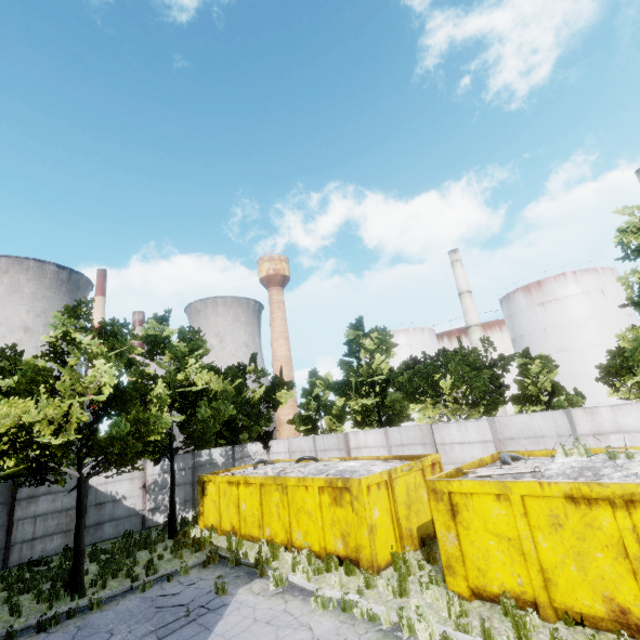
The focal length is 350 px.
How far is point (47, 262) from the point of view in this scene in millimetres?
73141

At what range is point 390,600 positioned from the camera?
8.82 m

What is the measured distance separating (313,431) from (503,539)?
21552mm

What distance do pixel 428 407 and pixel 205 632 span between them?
15.6m

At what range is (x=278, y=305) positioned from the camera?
77.8 m

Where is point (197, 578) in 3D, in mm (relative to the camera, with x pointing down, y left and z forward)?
(8649, 4078, 11776)

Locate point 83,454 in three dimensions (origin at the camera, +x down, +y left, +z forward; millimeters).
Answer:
(4858, 8518, 12685)

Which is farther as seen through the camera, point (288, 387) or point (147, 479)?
point (288, 387)

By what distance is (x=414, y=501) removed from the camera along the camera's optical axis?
40.4ft

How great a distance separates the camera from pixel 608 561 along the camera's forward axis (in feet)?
21.6

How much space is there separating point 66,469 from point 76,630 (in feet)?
16.8

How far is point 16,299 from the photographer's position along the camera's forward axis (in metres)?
69.1

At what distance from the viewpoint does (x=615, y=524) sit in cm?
657

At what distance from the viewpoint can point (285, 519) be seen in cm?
1332

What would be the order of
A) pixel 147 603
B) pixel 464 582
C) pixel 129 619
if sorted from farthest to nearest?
pixel 147 603
pixel 129 619
pixel 464 582

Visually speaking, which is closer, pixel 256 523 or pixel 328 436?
pixel 256 523

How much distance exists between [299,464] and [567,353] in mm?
35429

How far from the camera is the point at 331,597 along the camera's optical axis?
8775mm

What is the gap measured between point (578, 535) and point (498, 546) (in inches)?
67.9

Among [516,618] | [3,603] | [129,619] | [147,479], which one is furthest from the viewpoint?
[147,479]

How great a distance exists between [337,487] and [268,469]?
5729 millimetres

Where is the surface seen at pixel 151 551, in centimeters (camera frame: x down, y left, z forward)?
(924, 672, 1404)
